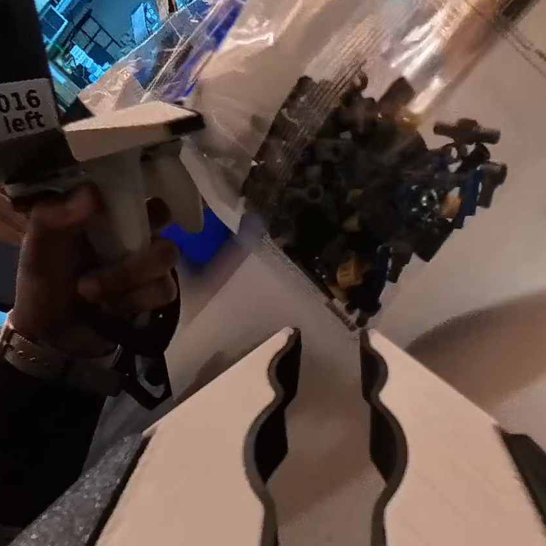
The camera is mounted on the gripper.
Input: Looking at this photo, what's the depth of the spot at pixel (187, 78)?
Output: 0.645 m
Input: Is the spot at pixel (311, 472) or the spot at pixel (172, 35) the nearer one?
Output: the spot at pixel (311, 472)
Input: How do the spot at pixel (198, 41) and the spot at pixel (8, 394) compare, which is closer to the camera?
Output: the spot at pixel (8, 394)
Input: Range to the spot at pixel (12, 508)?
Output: 0.364 m
